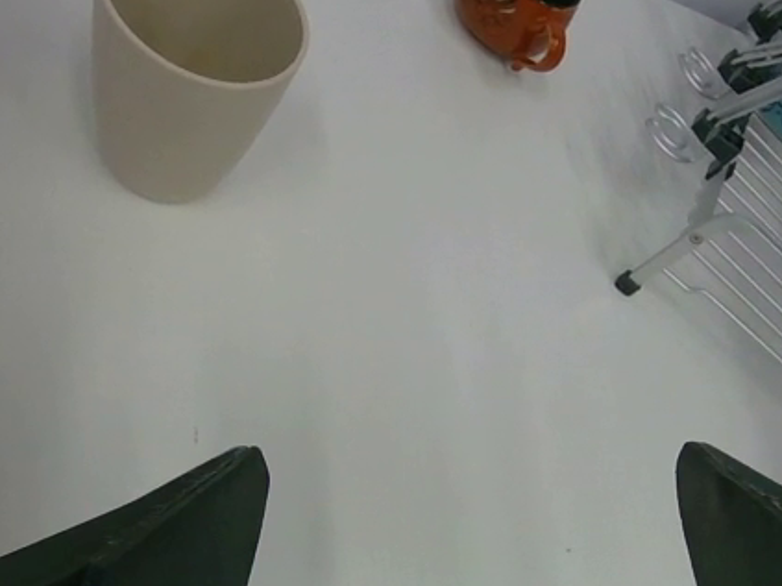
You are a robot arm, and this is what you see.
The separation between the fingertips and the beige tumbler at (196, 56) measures 11.0 inches.
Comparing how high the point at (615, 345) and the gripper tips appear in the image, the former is higher.
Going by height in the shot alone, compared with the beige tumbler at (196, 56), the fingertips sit lower.
